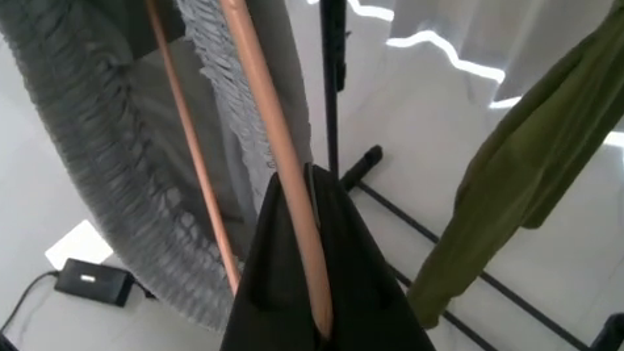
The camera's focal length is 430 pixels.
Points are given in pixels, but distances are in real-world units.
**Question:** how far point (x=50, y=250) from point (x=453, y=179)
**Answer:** 122 cm

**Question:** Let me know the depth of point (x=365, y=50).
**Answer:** 152 cm

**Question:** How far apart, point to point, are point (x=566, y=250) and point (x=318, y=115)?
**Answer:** 79 cm

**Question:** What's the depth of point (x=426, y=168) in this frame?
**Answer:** 129 cm

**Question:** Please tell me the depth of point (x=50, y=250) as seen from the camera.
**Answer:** 120 cm

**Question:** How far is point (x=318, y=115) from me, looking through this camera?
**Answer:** 140 cm

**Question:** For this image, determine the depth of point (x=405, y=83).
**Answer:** 145 cm

